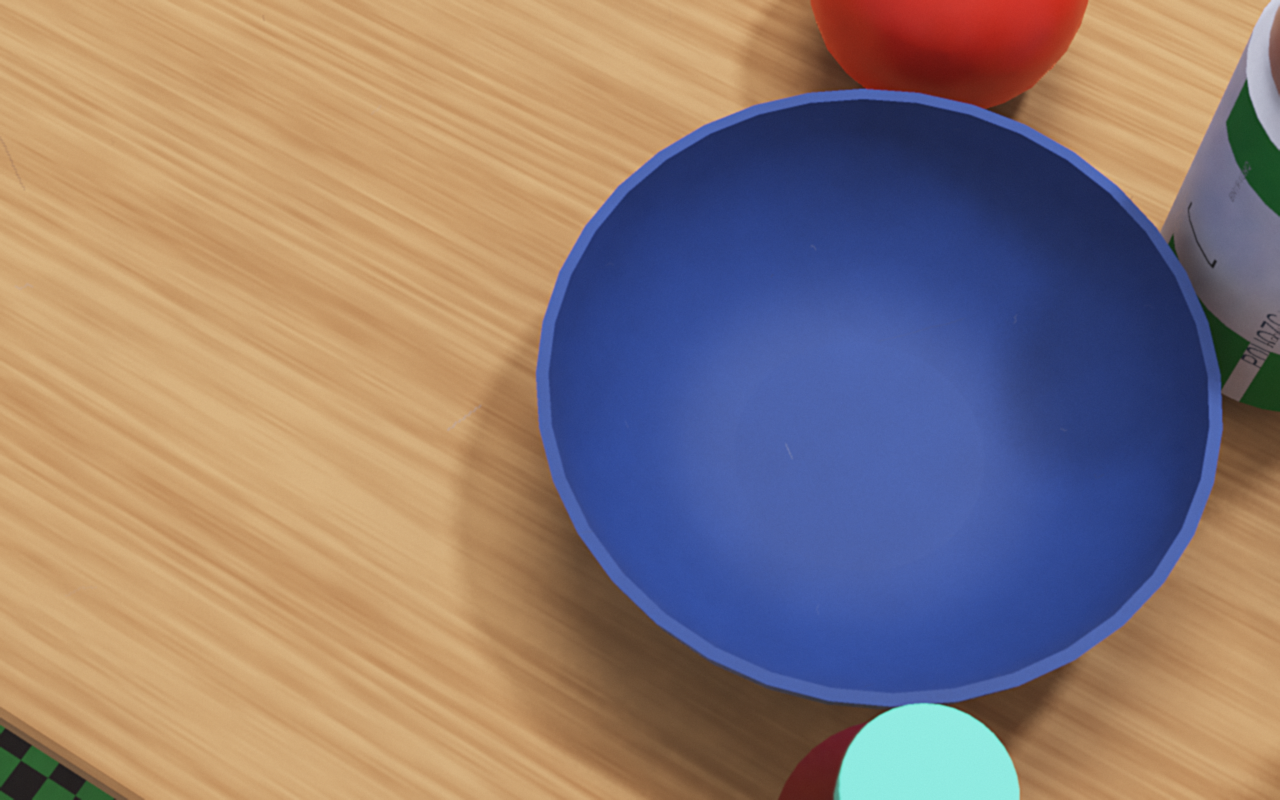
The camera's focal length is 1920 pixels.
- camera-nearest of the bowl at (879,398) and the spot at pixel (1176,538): spot at pixel (1176,538)
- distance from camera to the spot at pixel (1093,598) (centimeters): 45.2
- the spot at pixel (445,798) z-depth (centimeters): 46.3
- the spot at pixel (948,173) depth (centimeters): 50.0
